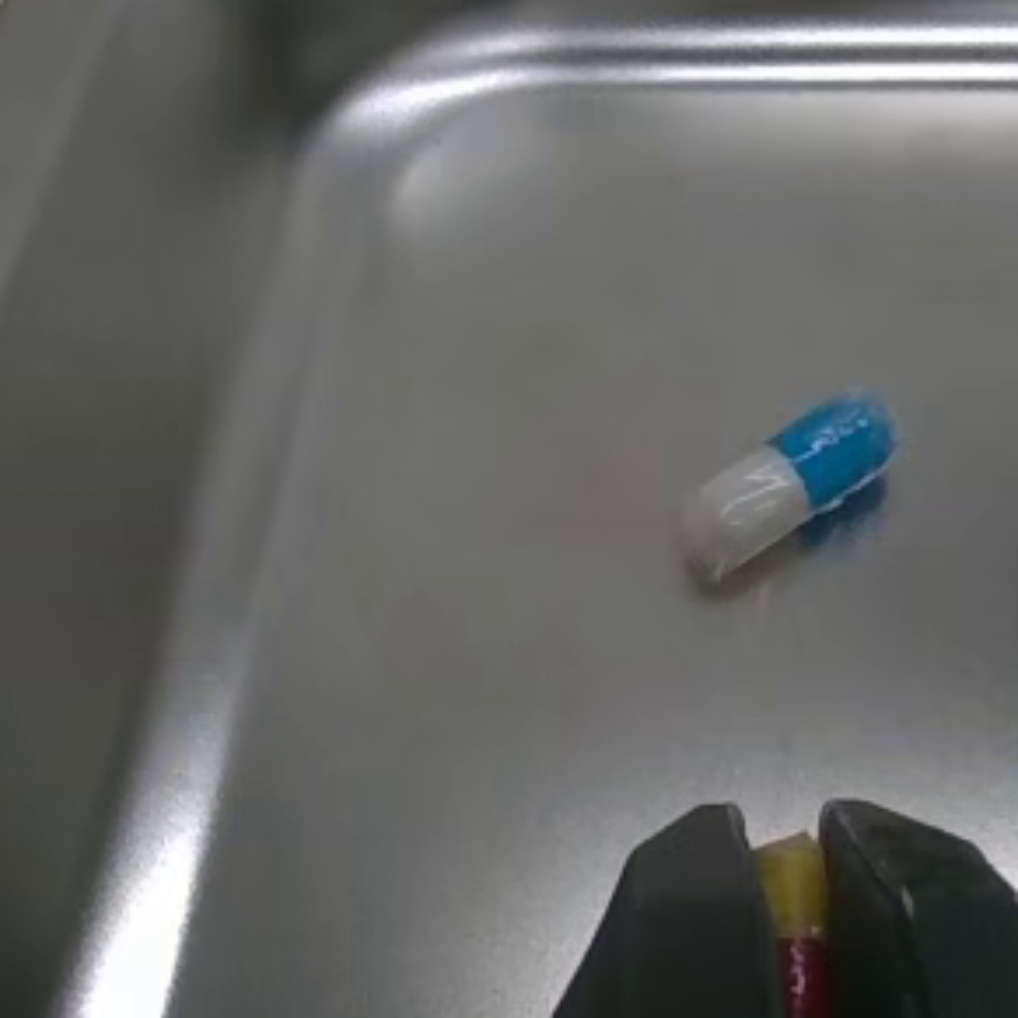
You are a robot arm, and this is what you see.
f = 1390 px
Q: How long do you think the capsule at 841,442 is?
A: approximately 2.1 cm
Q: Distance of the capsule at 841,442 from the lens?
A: approximately 11.6 cm
